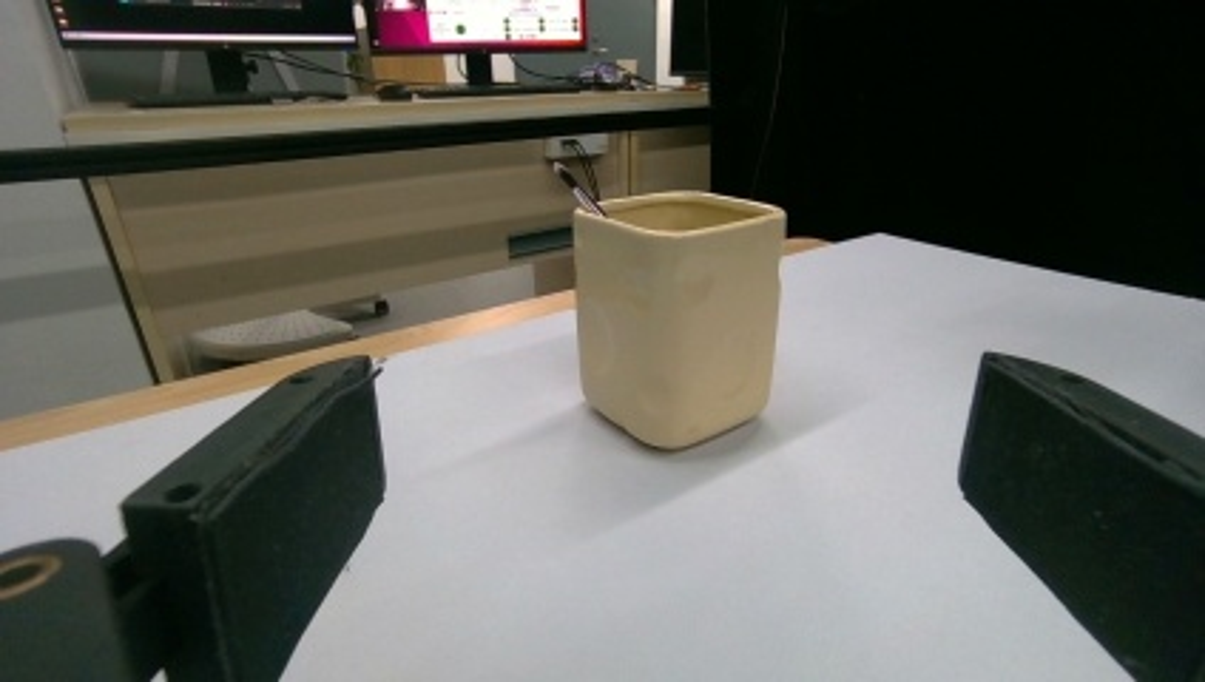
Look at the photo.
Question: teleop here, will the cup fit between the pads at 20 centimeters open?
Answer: yes

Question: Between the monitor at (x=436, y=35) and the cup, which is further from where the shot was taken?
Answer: the monitor

